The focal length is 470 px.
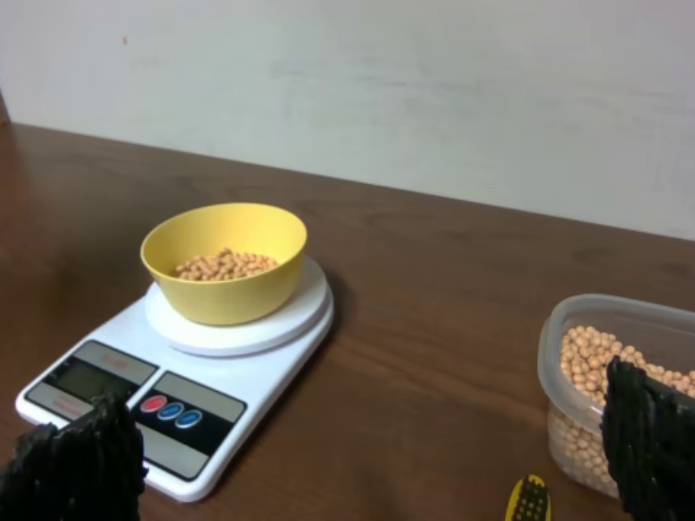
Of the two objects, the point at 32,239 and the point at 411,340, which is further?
the point at 32,239

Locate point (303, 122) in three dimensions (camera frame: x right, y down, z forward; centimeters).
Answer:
(-6.2, -19.7, 66.8)

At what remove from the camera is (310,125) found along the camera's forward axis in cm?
66.5

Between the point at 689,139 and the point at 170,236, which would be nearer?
the point at 170,236

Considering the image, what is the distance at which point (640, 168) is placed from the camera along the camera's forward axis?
52.0 cm

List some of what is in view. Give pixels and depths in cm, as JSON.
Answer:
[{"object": "bowl", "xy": [217, 294], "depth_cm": 30.4}]

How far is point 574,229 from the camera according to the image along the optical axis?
1.833 ft

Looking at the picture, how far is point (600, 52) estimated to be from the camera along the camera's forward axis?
1.596 feet

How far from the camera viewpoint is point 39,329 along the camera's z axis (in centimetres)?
39.0

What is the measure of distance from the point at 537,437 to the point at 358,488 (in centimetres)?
12.2

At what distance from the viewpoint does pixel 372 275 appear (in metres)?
0.47

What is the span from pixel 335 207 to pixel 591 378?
39.5 cm

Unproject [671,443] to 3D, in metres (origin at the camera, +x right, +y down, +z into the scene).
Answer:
(0.051, 0.029, 0.072)

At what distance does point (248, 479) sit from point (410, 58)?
0.49 m

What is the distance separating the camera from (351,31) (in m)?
0.58

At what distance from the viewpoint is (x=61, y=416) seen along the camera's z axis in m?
0.29

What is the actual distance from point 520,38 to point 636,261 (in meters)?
0.27

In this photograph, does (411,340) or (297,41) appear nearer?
(411,340)
